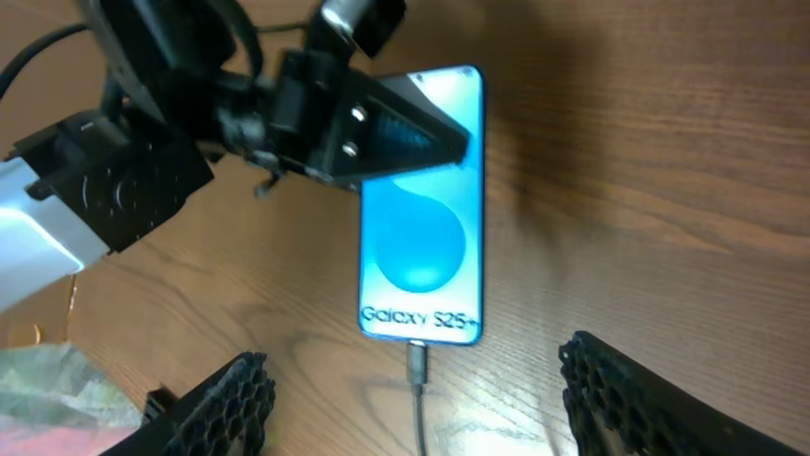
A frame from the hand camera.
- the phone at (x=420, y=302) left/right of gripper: Right.
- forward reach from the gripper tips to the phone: 4.8 inches.
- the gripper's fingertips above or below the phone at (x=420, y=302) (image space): Below.
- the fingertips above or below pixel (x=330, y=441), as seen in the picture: Above.
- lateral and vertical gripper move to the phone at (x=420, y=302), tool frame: Right: 0.4 inches, then down: 2.5 inches.
